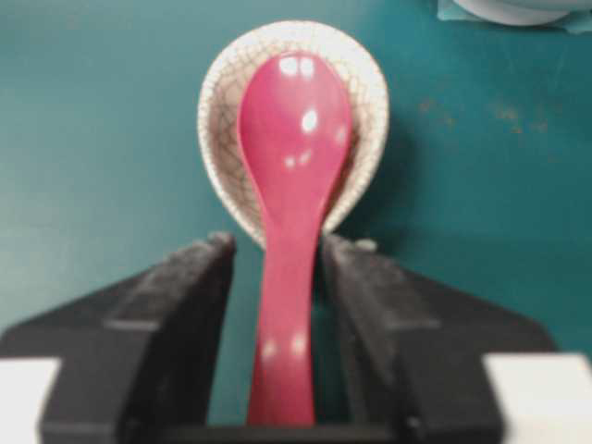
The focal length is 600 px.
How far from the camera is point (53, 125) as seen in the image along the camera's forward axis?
0.227m

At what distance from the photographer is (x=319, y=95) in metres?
0.205

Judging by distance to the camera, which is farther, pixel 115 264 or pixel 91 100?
pixel 91 100

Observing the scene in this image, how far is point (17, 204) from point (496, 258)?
16.6 cm

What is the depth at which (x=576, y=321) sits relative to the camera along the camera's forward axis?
19.1cm

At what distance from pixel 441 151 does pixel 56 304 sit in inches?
5.68

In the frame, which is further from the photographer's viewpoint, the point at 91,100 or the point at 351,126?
the point at 91,100

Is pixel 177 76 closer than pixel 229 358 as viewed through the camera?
No

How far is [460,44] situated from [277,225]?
0.122 metres

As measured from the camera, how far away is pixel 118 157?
22.0cm

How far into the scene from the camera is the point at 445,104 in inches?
9.14

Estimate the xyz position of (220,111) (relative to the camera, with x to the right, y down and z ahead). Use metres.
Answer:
(-0.024, -0.040, 0.204)

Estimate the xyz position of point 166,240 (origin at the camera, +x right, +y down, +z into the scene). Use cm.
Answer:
(-4.3, 0.3, 20.4)

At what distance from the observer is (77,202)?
211 mm

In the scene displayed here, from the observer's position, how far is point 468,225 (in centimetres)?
20.8

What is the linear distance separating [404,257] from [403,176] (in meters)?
0.033

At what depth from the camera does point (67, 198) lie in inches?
8.35

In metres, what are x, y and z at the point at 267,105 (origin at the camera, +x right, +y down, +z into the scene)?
(-0.008, -0.043, 0.208)

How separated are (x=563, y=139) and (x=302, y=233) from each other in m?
0.113

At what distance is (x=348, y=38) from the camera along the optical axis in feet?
0.687

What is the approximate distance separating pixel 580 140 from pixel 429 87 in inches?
2.34
